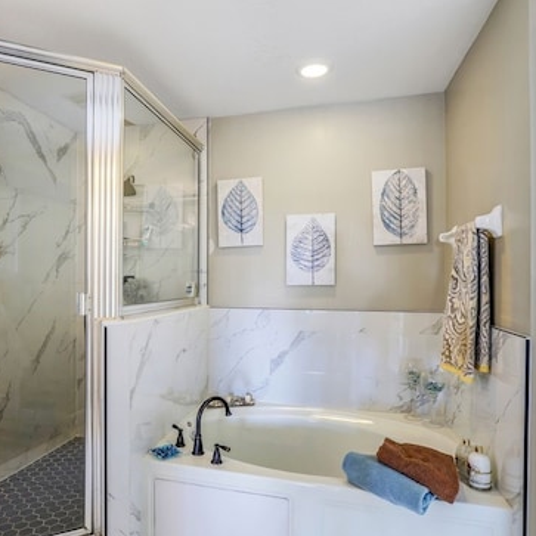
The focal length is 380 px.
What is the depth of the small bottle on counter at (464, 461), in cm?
179.5
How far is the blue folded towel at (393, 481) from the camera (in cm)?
162.4
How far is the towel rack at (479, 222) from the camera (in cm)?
164.7
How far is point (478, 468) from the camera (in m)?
1.643
